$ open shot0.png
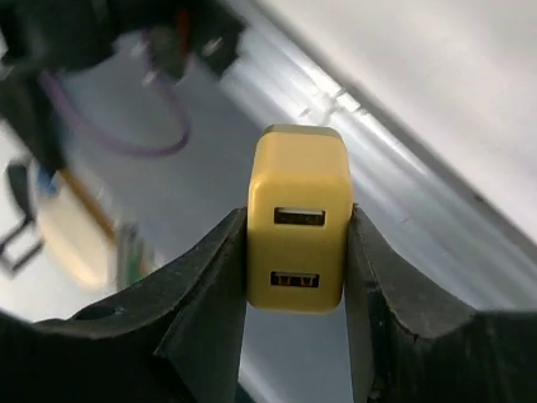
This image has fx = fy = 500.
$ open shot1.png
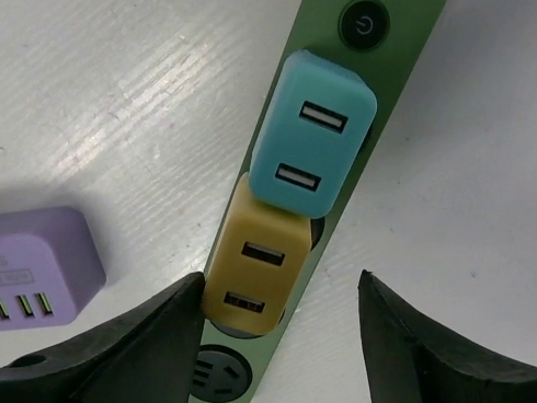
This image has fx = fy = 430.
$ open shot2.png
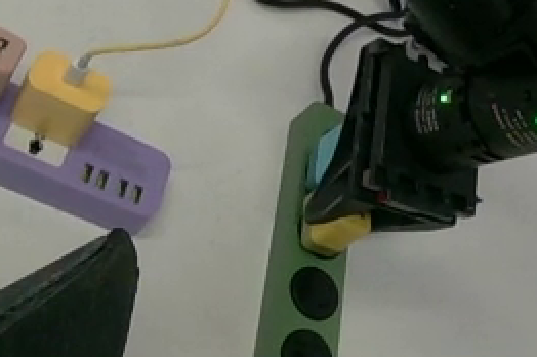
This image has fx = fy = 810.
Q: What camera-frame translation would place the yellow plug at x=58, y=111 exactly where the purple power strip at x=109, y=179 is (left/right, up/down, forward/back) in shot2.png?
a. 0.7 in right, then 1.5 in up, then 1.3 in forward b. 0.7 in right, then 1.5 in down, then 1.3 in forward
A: b.
